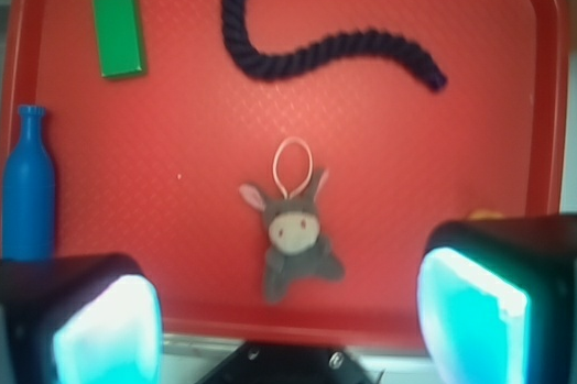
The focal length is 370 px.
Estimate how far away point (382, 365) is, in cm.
26.5
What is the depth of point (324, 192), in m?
0.263
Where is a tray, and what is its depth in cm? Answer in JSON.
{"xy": [154, 151], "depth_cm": 25.6}
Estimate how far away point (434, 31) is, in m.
0.265
